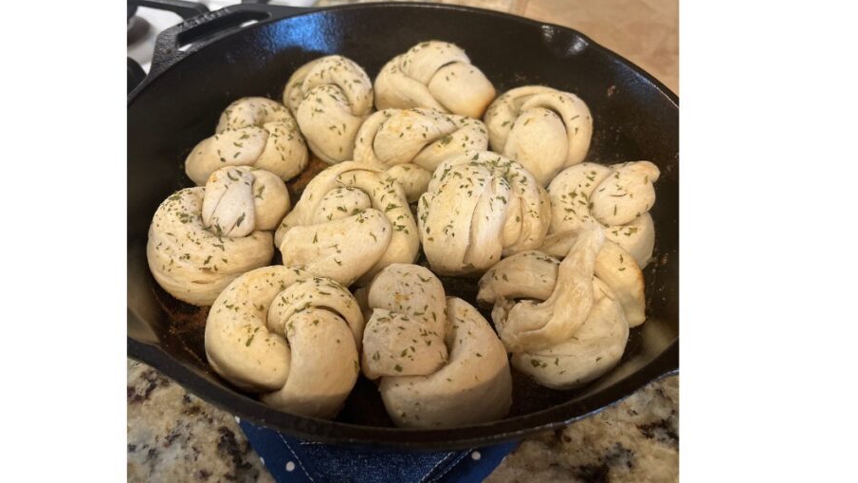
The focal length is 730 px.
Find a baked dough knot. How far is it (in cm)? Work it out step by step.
Position in the image: (565, 308)
Endpoints: (502, 341), (637, 269)
Apparent size = √((637 − 502)² + (341 − 269)²) = 153 px
True size ≈ 7.1 cm
Depth = focal length × true size ÷ apparent size = 730 × 7.1 ÷ 153 = 33.9 cm
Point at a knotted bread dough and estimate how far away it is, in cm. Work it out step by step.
Position in the image: (431, 353)
Endpoints: (374, 277), (483, 420)
Apparent size = √((483 − 374)² + (420 − 277)²) = 180 px
True size ≈ 7.7 cm
Depth = focal length × true size ÷ apparent size = 730 × 7.7 ÷ 180 = 31.2 cm
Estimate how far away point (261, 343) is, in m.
0.319
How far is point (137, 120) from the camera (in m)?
0.404
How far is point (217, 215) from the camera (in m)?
0.379
